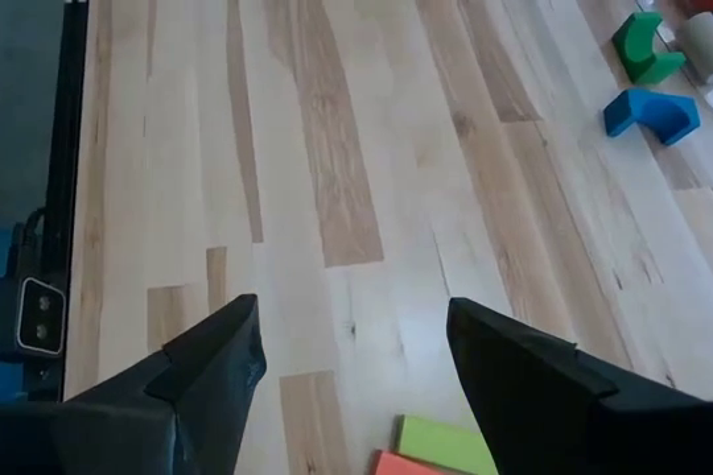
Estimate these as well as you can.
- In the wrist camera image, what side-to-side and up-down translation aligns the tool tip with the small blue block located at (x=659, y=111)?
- Go 28.9 cm to the right and 3.0 cm up.
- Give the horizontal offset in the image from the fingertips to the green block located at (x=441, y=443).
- Roughly 6.7 cm to the right for the green block located at (x=441, y=443).
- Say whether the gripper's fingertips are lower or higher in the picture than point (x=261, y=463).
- In the picture, the gripper's fingertips appear higher than point (x=261, y=463).
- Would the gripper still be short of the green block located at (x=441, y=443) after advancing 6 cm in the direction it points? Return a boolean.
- true
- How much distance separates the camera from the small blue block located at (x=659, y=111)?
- Estimated at 37.4 cm.
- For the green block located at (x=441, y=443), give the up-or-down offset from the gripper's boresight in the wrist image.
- A correction of 16.0 cm down.
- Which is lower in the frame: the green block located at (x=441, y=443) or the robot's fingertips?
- The green block located at (x=441, y=443) is lower in the frame.
